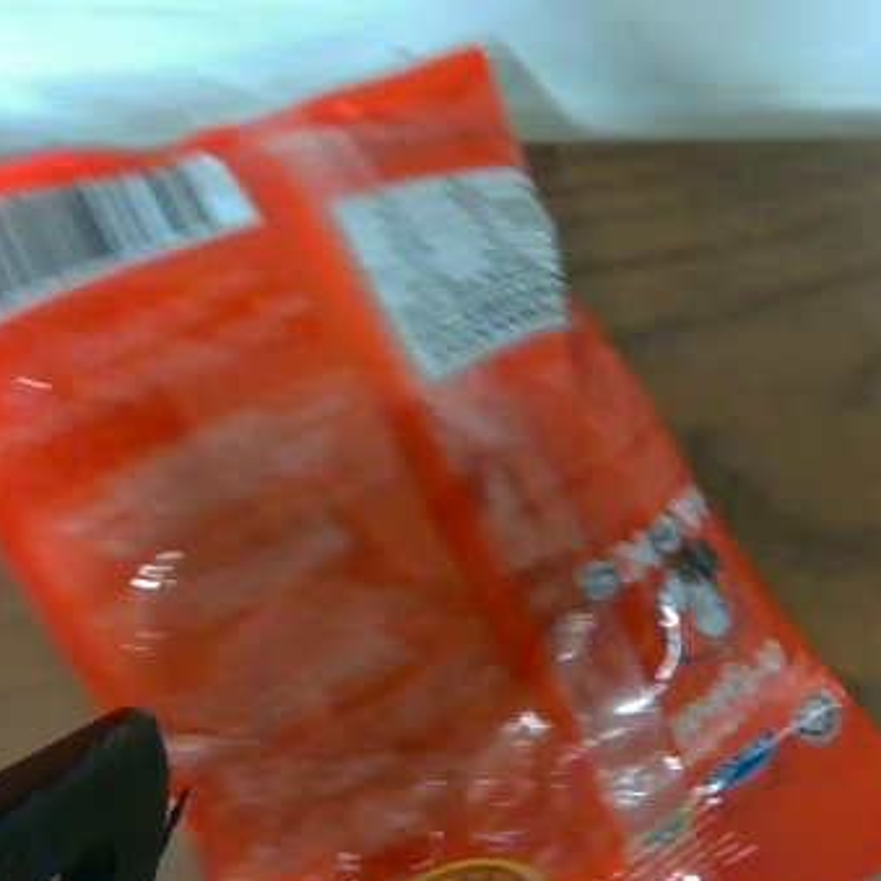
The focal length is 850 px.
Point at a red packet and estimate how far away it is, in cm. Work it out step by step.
Position in the image: (372, 554)
Edges: (87, 679), (618, 362)
Size in the image = √((618 − 87)² + (679 − 362)²) = 618 px
Real size ≈ 9.3 cm
Depth = focal length × real size / size in the image = 850 × 9.3 / 618 = 12.8 cm
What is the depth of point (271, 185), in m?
0.128
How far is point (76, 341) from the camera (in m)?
0.114
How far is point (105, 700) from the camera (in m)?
0.111
